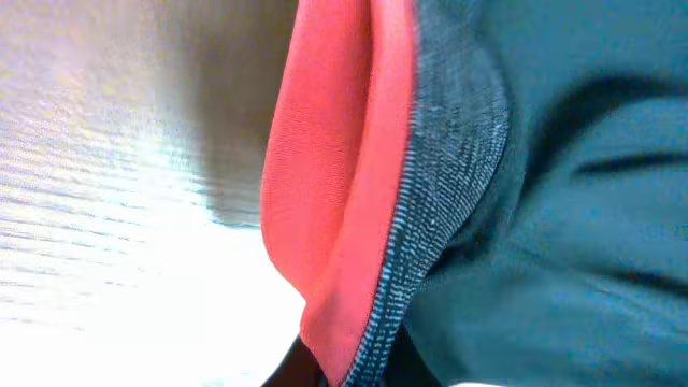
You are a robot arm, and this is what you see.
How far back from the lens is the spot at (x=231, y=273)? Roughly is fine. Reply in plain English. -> The camera sees the spot at (x=231, y=273) at a depth of 145 mm.
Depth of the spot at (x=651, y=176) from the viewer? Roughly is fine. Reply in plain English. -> The picture puts the spot at (x=651, y=176) at a depth of 179 mm.
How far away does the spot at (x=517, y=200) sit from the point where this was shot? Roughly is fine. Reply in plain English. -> The camera sees the spot at (x=517, y=200) at a depth of 166 mm.
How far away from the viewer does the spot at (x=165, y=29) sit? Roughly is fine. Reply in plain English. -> The camera is separated from the spot at (x=165, y=29) by 118 mm.
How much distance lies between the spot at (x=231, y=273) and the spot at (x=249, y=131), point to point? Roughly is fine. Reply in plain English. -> A straight line from the spot at (x=231, y=273) to the spot at (x=249, y=131) would be 59 mm long.
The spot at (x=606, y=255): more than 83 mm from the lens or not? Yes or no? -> Yes.
